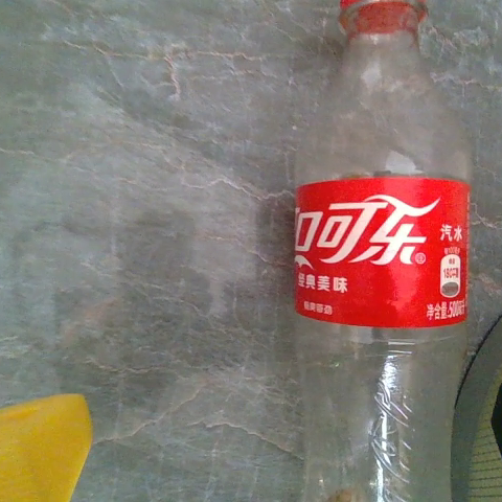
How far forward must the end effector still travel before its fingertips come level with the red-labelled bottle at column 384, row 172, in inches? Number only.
2.2
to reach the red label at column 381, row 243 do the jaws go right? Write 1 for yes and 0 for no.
1
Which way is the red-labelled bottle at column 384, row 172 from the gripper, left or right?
right
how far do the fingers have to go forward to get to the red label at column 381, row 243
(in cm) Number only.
4.4
